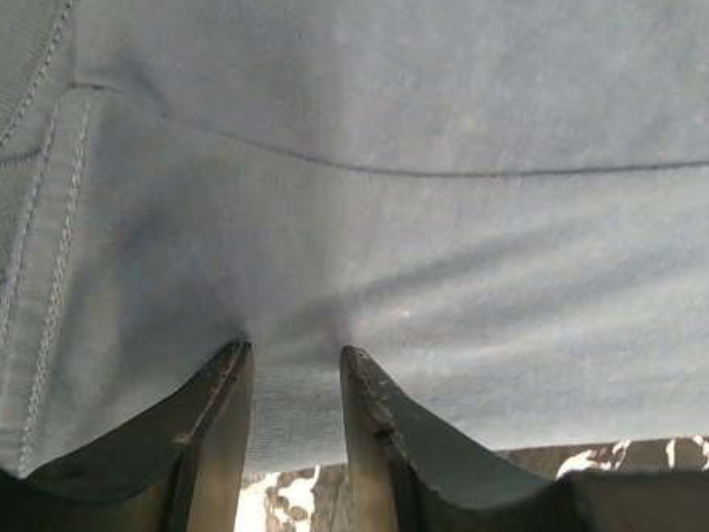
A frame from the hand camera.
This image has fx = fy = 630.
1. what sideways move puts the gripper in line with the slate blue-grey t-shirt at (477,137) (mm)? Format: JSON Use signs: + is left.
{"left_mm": -41}
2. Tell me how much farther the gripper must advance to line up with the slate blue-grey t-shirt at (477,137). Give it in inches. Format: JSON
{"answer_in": 1.3}
